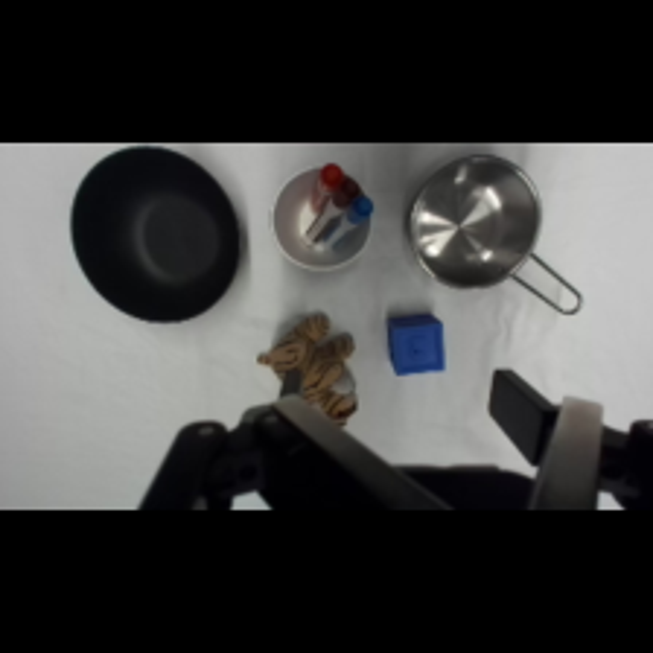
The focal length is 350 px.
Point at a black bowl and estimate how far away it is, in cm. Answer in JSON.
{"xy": [155, 234], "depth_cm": 43.1}
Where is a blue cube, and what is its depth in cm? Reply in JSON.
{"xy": [415, 342], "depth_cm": 39.8}
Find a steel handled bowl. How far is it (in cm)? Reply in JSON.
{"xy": [476, 220], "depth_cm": 41.4}
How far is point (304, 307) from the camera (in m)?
0.447
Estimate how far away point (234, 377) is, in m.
0.473
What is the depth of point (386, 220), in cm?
42.0
